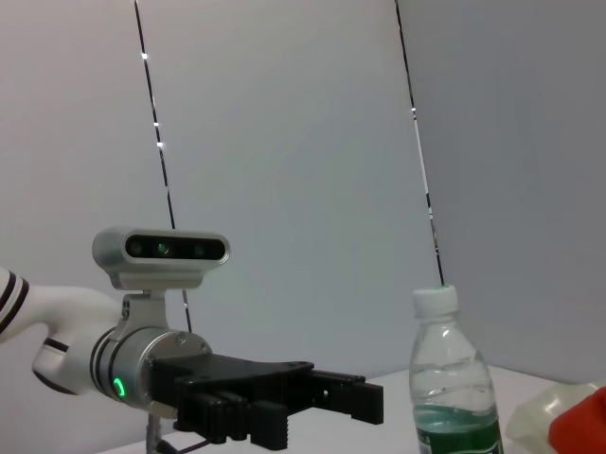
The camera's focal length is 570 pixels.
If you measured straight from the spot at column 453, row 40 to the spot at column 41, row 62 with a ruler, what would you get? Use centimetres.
roughly 56.8 centimetres
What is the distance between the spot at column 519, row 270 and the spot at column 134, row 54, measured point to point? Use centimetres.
roughly 60.7 centimetres
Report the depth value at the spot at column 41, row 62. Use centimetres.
roughly 76.9 centimetres
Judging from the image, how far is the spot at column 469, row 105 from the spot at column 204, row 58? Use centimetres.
roughly 38.8 centimetres
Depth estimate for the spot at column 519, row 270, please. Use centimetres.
roughly 77.5 centimetres
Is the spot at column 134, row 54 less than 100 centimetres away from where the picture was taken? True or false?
true
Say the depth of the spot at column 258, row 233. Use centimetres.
roughly 85.2 centimetres
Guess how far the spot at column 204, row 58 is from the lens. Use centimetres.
roughly 84.1 centimetres
